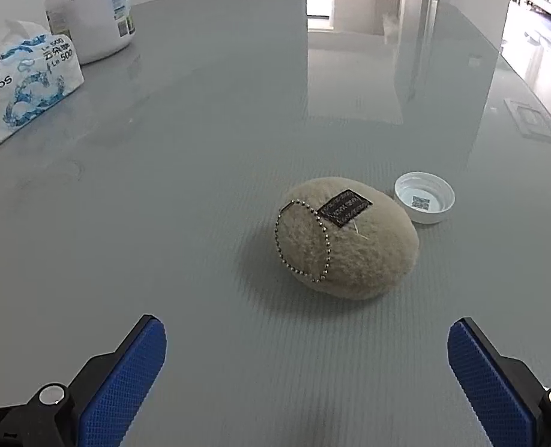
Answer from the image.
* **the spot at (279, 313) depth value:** 18.5 cm
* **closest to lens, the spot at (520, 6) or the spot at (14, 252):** The spot at (14, 252)
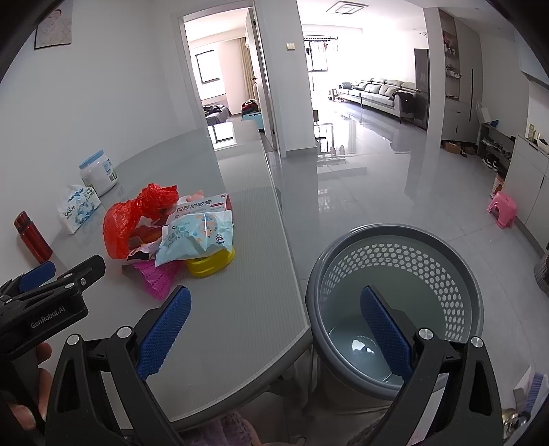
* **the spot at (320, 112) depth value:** 431.7 cm
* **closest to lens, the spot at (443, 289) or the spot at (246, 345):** The spot at (246, 345)
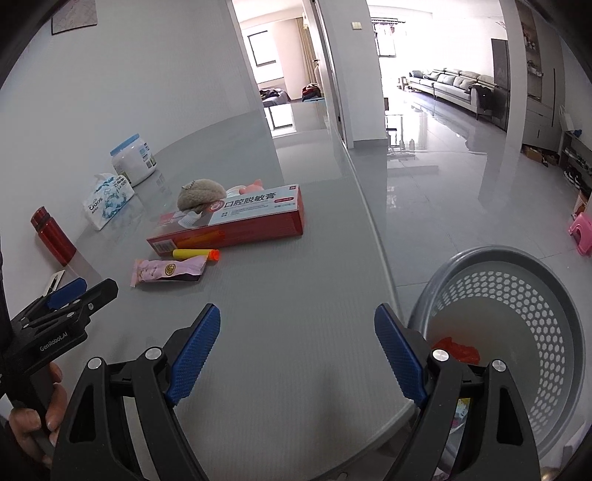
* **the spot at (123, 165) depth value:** 53.6 cm
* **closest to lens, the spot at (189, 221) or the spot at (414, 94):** The spot at (189, 221)
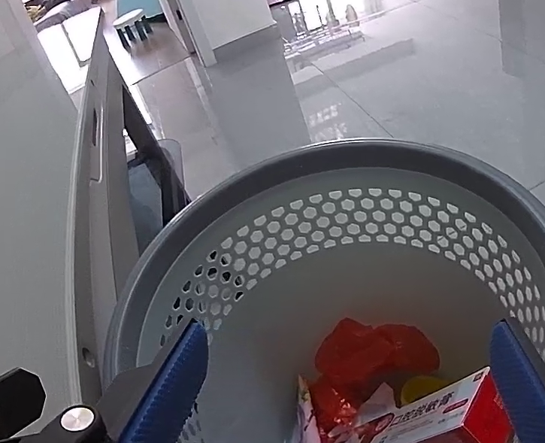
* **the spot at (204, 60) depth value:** 235.4 cm
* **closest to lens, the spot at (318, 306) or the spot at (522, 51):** The spot at (318, 306)
